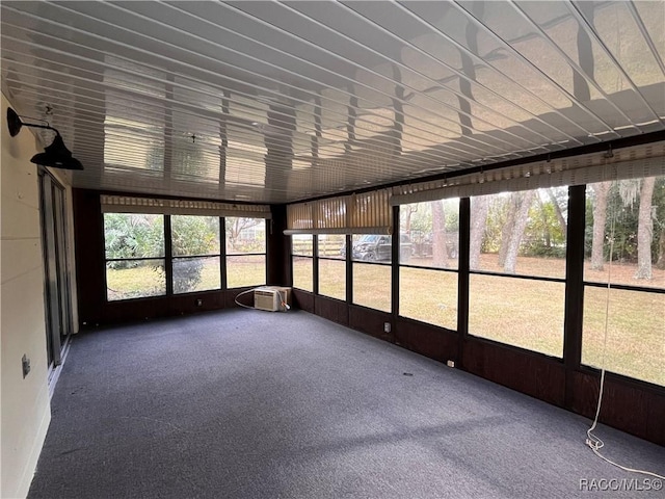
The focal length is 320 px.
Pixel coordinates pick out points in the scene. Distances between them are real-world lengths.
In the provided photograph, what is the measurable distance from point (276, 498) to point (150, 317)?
525 cm

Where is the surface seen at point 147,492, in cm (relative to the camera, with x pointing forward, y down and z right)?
(204, 153, -117)

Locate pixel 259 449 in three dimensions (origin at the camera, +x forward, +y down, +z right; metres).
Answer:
(2.46, 1.52, -0.56)

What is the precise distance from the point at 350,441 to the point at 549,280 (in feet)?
8.08

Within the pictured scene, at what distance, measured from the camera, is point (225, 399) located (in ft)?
10.5

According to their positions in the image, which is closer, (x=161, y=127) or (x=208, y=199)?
(x=161, y=127)

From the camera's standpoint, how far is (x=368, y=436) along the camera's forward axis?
2.63 meters

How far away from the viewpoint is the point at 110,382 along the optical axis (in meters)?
3.56

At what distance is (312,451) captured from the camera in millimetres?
2436

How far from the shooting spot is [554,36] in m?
1.30

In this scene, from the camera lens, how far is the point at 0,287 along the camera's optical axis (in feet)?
5.82

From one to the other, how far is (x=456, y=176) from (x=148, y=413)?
4.12 meters

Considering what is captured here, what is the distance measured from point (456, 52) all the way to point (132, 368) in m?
4.53

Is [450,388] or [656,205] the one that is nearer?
[656,205]

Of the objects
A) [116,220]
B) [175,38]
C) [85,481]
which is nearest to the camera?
[175,38]

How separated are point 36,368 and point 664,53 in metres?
4.19

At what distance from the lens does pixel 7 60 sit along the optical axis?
1.48m

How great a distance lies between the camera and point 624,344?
2785 millimetres

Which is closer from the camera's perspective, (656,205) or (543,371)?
(656,205)

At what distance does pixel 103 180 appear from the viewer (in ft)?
15.3

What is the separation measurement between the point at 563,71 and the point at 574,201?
1.89 metres

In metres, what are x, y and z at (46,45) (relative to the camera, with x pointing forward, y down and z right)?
(1.36, -0.86, -1.20)

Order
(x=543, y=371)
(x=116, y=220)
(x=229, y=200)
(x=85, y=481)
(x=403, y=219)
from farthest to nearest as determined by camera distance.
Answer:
(x=229, y=200), (x=116, y=220), (x=403, y=219), (x=543, y=371), (x=85, y=481)
